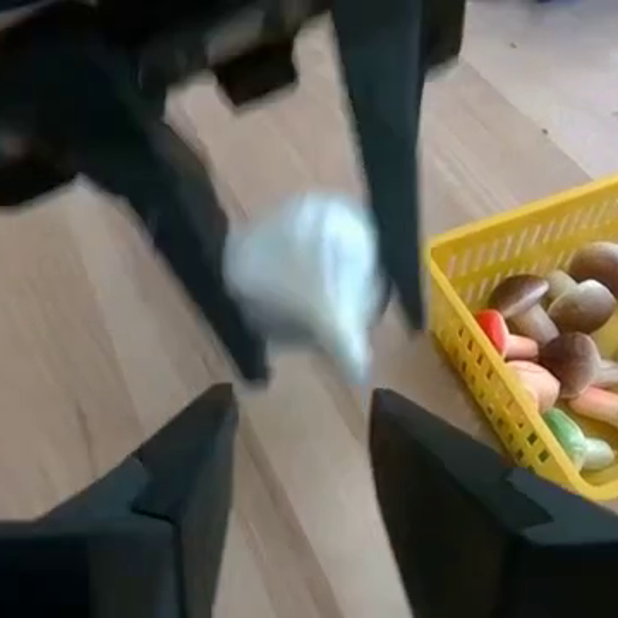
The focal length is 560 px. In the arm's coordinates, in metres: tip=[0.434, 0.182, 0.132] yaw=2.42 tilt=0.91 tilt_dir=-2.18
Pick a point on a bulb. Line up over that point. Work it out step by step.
Bulb: at (302, 273)
Spot straight below the gripper: (327, 532)
Offset right in the picture ≈ 0.000 m
Offset up in the picture ≈ 0.024 m
Picture right, in the arm's axes = (cos(yaw), sin(yaw)) = (cos(2.42), sin(2.42)) = (-0.751, 0.661)
Picture up, in the arm's axes = (-sin(yaw), cos(yaw)) = (-0.661, -0.751)
Move = offset right * picture right + offset up * picture up = 0.000 * (-0.751, 0.661) + 0.024 * (-0.661, -0.751) = (-0.016, -0.018) m
Goal = tip + move = (0.434, 0.182) + (-0.016, -0.018) = (0.418, 0.164) m
Length of the move = sqrt((-0.016)^2 + (-0.018)^2) = 0.024 m
Already lined up (within 0.02 m)? 0.024 >= 0.02, so no
